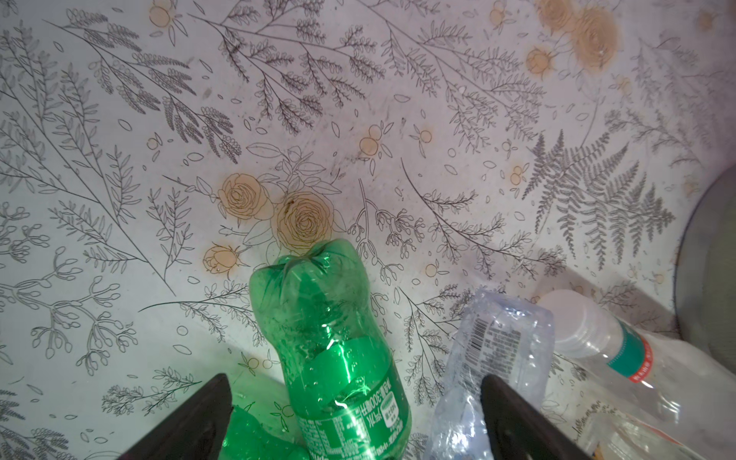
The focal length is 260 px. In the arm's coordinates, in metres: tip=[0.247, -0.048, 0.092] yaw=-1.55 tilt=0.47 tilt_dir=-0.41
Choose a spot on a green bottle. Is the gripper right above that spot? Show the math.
Green bottle: at (310, 293)
Where the gripper would land: (346, 346)
Error right in the image ≈ -0.016 m
Error up in the image ≈ 0.024 m
Image right, in the arm's axes = (cos(yaw), sin(yaw)) = (cos(-1.55), sin(-1.55)) = (0.021, -1.000)
Image up, in the arm's axes = (-sin(yaw), cos(yaw)) = (1.000, 0.021)
Move = error right · image right + error up · image up = -0.016 · (0.021, -1.000) + 0.024 · (1.000, 0.021) = (0.024, 0.017) m
Goal = tip + move = (0.247, -0.048) + (0.024, 0.017) = (0.271, -0.031) m
Distance to move = √(0.024² + 0.017²) = 0.029 m
Lined up (within 0.02 m)? 0.029 ≥ 0.02, so no
